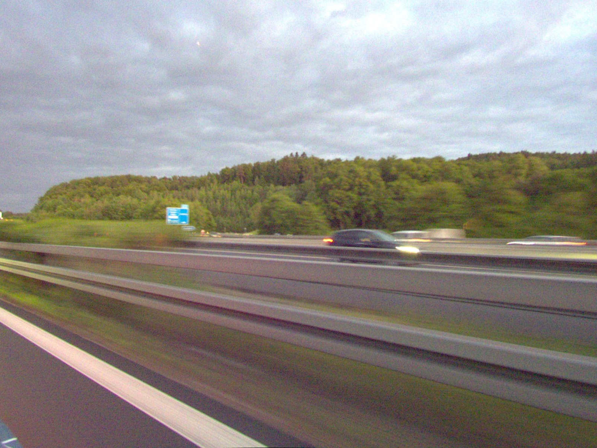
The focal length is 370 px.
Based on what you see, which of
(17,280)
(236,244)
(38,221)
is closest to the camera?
(236,244)

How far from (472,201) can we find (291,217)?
3186 centimetres

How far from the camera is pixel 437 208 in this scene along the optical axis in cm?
5453

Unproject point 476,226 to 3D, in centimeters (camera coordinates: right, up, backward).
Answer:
(2327, -35, -5053)

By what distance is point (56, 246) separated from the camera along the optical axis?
7.41m

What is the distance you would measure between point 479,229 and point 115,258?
5187cm

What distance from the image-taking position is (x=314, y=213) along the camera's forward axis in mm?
72020

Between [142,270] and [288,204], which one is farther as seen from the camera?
[288,204]

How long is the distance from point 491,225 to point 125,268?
50553 millimetres

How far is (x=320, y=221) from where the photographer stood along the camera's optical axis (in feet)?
230

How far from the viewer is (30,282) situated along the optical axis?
10.0m

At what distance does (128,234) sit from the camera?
8381 mm

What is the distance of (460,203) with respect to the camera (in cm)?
5586

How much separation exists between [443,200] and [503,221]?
8653mm

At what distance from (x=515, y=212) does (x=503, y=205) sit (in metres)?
4.62

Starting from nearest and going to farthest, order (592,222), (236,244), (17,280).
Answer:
(236,244), (17,280), (592,222)

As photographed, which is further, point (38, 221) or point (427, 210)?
point (427, 210)

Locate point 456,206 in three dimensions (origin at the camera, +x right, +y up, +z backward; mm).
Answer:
(21833, 2403, -53097)

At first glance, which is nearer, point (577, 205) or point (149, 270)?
point (149, 270)

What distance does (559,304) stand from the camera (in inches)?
94.0

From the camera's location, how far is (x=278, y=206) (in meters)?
75.6

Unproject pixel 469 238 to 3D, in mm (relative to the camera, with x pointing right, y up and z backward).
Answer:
(17558, -1394, -39724)

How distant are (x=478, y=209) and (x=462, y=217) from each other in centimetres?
346
